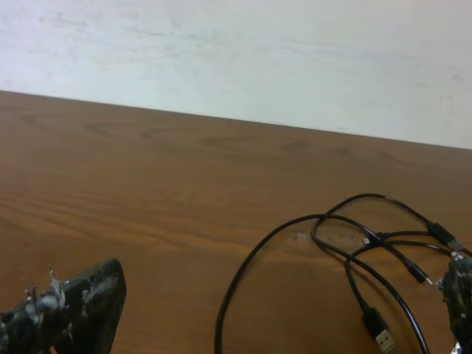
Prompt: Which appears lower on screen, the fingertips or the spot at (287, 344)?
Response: The spot at (287, 344).

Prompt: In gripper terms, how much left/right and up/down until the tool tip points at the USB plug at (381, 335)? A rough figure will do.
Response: Right 8 centimetres / down 15 centimetres.

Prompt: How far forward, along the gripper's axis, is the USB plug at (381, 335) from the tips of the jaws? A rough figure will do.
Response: Approximately 11 centimetres.

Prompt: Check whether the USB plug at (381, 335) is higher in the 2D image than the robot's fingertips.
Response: No.

